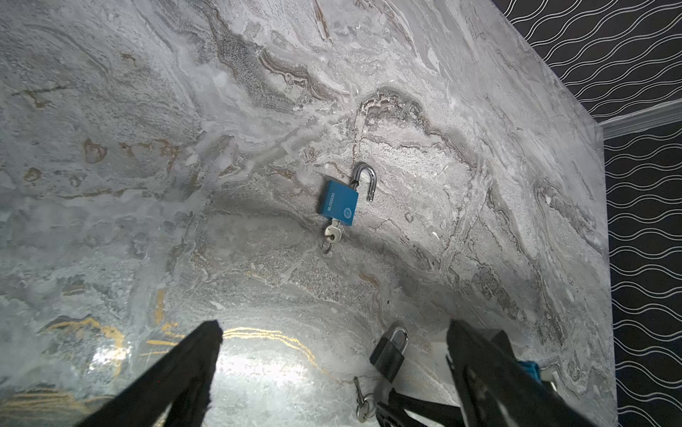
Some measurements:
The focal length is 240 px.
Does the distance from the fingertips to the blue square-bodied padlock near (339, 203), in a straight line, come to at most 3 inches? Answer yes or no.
No.

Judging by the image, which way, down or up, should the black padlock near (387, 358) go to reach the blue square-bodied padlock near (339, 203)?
Up.

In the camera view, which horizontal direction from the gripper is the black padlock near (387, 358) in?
Right.

